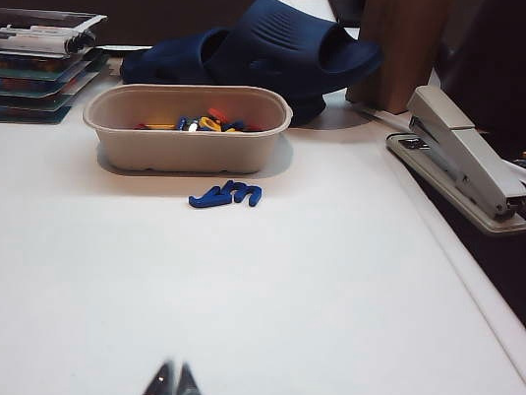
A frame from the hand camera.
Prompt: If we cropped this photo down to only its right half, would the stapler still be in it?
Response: Yes

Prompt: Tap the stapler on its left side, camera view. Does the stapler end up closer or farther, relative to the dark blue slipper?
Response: Farther

